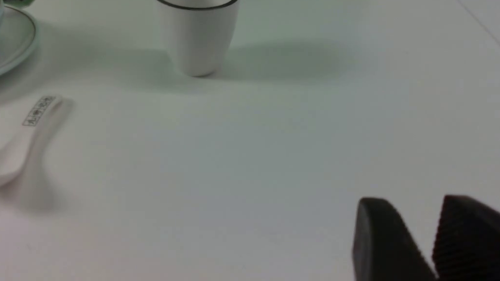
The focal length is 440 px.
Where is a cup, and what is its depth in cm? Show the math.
Position in the image: (193, 37)
Endpoints: (160, 32), (236, 18)
Apparent size = √((236 − 160)² + (32 − 18)²) = 77 px
Real size ≈ 7.0 cm
Depth = focal length × real size / apparent size = 440 × 7.0 / 77 = 40.0 cm
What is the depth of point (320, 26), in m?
0.536
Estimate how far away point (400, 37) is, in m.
0.525
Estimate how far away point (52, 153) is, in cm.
33.0
